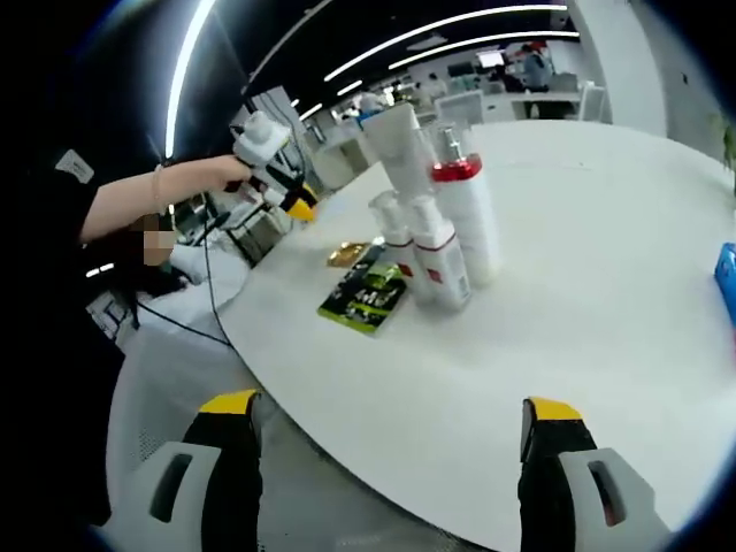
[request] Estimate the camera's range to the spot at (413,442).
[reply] About 15.9 cm from the camera.
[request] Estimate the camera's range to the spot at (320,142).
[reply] About 358.0 cm from the camera.
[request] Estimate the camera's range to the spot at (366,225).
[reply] About 46.6 cm from the camera.
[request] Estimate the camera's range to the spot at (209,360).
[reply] About 30.7 cm from the camera.
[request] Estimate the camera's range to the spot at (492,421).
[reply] About 14.5 cm from the camera.
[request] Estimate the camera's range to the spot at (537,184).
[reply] About 33.8 cm from the camera.
